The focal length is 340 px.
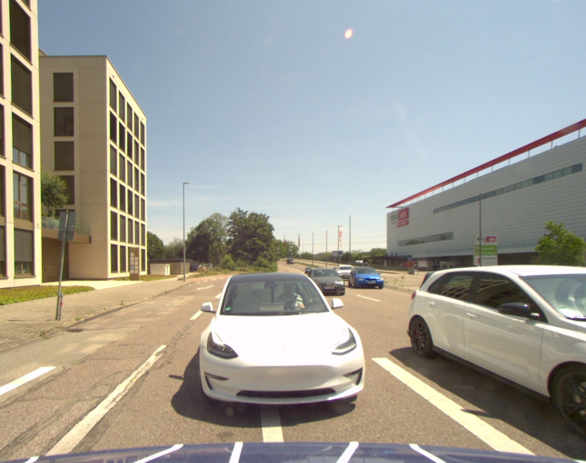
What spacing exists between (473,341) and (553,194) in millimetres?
98363

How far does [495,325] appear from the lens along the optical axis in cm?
400

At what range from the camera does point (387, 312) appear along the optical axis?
39.5 ft

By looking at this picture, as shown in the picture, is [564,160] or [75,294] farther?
[564,160]

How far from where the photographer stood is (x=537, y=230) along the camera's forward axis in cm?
8983

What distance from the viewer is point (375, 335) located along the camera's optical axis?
7.99 m

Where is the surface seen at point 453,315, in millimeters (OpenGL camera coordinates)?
(2064, -1143, -4838)

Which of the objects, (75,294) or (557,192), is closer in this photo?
(75,294)

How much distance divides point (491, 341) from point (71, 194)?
3839cm

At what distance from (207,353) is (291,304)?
2.52 metres

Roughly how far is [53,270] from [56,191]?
736 cm

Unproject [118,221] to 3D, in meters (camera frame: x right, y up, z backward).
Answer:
(-19.56, 1.20, -35.55)

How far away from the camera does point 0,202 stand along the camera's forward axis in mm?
17672

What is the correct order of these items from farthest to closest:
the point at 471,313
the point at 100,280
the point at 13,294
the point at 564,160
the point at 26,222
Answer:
the point at 564,160 > the point at 100,280 > the point at 26,222 > the point at 13,294 > the point at 471,313

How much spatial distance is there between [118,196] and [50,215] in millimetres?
8111

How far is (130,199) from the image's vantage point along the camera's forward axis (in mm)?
40478

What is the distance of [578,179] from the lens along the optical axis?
8112 cm

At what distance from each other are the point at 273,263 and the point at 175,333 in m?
68.2

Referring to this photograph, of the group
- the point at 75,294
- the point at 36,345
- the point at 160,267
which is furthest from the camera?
the point at 160,267

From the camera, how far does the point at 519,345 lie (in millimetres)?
3740

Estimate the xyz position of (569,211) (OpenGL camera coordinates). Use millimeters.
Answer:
(55868, 3374, -82342)

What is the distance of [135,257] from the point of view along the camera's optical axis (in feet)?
111

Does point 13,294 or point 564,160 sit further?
point 564,160
